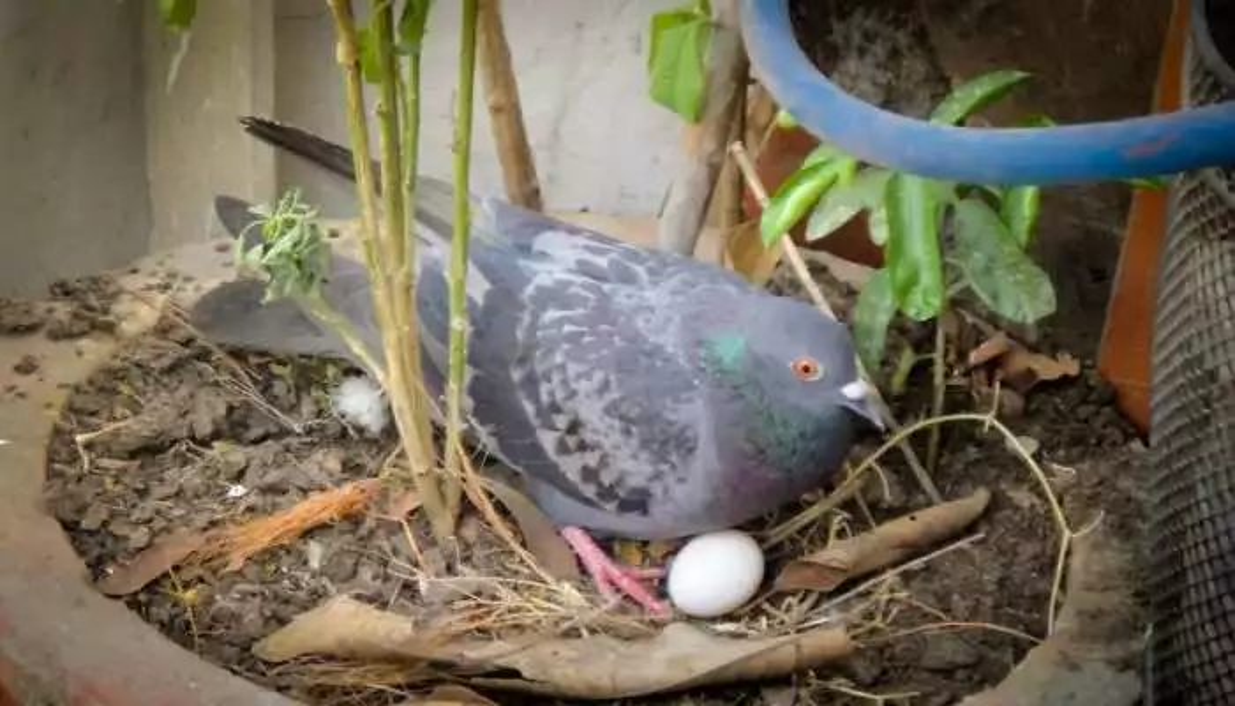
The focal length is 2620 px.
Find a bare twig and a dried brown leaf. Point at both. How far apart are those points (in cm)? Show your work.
Bare twig: at (828, 311), depth ≈ 109.9 cm
Dried brown leaf: at (561, 655), depth ≈ 93.4 cm
Gap in the image plane ≈ 16.6 cm
Depth gap = 109.9 - 93.4 = 16.5 cm
Distance = √(gap in the image plane² + depth gap²) = √(16.6² + 16.5²) = 23.4 cm
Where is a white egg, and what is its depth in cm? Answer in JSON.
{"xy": [715, 574], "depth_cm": 99.6}
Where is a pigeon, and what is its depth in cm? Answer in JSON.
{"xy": [593, 366], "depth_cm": 101.7}
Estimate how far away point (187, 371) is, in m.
1.089
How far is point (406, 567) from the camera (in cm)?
100.8
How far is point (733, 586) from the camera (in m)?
0.997
